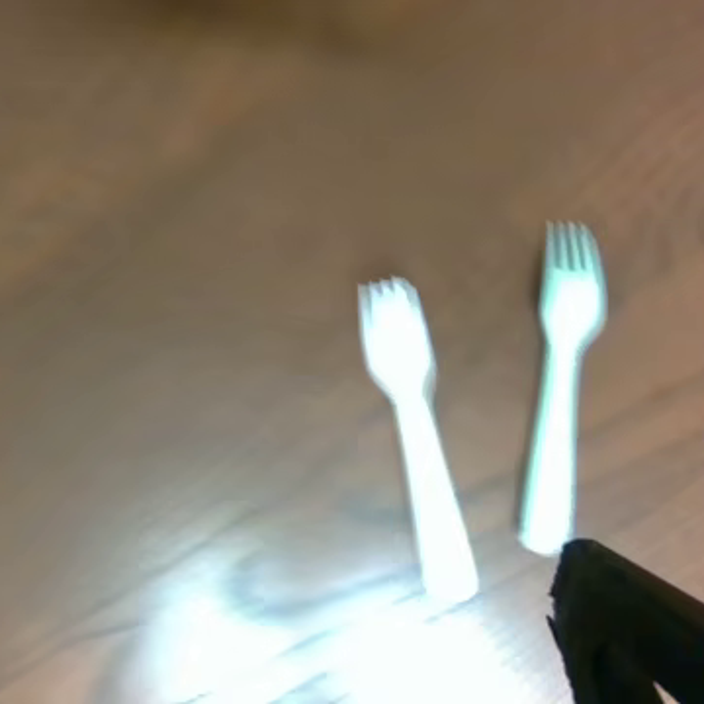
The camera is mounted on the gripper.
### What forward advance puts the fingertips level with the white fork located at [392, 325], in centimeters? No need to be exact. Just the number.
21

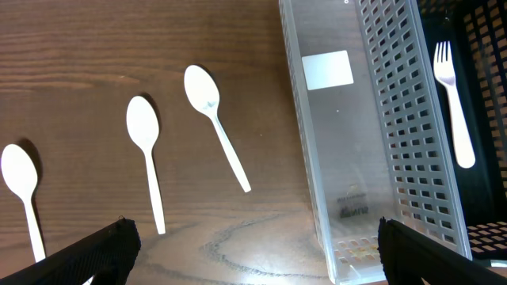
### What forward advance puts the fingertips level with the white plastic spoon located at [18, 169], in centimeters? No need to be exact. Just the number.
19

